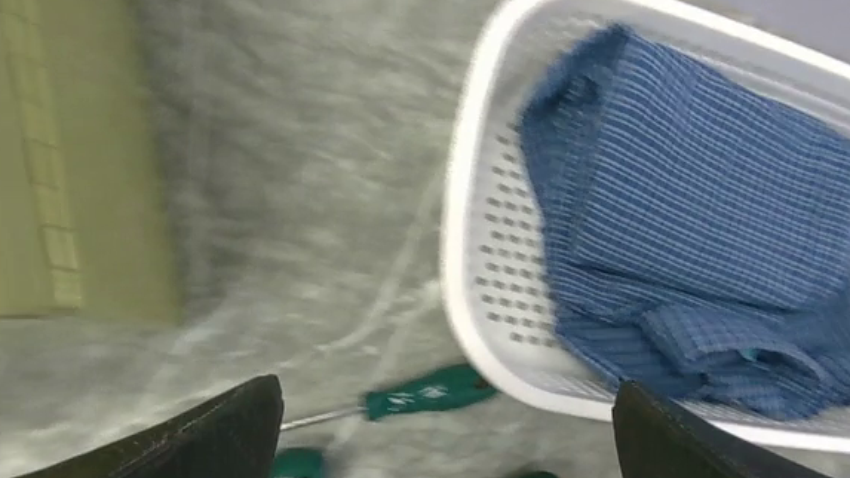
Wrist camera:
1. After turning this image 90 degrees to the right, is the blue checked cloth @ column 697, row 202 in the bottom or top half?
Bottom
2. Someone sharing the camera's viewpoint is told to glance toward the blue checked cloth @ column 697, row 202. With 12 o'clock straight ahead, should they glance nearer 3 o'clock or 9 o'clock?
3 o'clock
